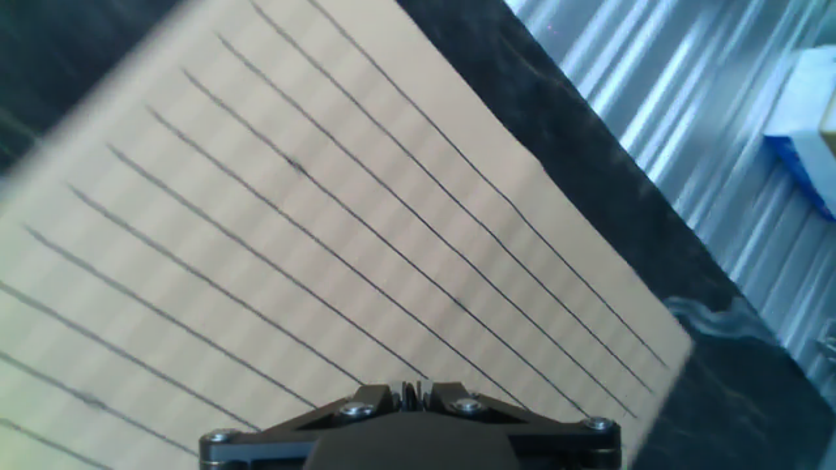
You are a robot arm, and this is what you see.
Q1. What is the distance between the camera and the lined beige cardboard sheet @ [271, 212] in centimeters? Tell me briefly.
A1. Maybe 29.7 centimeters.

